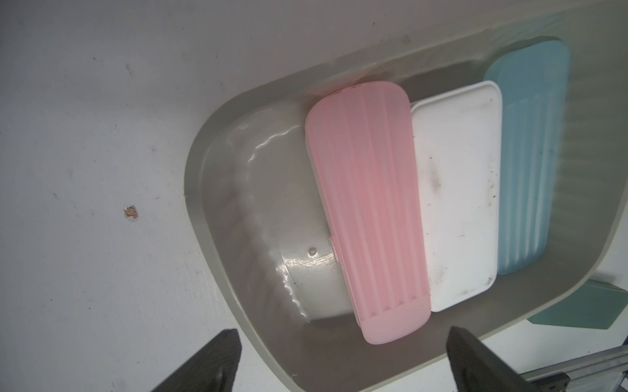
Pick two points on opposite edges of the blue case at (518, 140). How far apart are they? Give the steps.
Actual size ≈ 22.8 cm
Endpoints: (503, 274), (529, 46)
Size in pixels = sqrt((529 - 503)^2 + (274 - 46)^2) = 229 px
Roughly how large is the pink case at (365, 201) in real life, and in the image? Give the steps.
Actual size ≈ 22.8 cm
Endpoints: (354, 86), (380, 343)
Size in pixels = sqrt((380 - 354)^2 + (343 - 86)^2) = 258 px
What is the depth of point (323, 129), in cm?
15.5
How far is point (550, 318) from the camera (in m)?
0.312
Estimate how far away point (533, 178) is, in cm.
23.3
